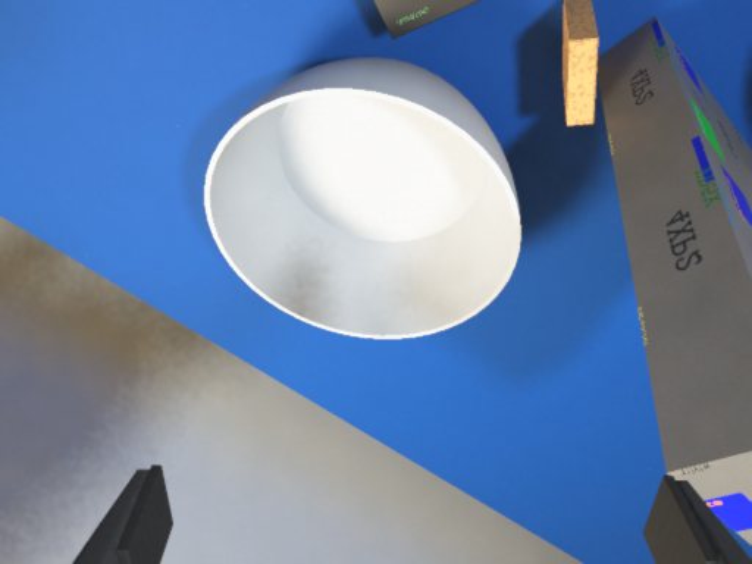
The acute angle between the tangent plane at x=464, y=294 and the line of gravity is 8 deg.
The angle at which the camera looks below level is 44 deg.
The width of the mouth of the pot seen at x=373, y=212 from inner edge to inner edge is 0.178 meters.
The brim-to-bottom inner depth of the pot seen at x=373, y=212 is 0.076 meters.
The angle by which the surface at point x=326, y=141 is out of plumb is 90 deg.
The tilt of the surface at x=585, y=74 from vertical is 90 deg.
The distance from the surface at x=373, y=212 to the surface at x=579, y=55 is 0.192 meters.
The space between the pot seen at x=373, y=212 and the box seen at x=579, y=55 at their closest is 0.036 meters.
